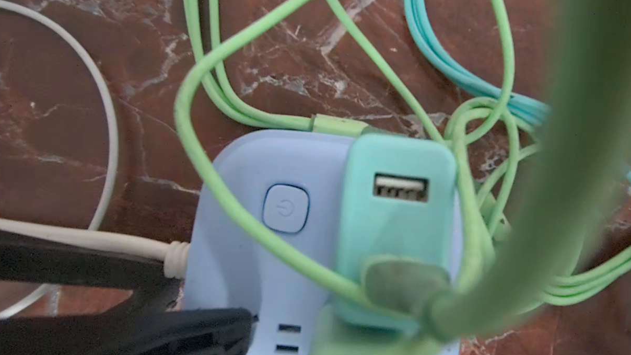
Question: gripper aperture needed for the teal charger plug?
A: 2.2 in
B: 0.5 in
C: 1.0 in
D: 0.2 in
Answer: C

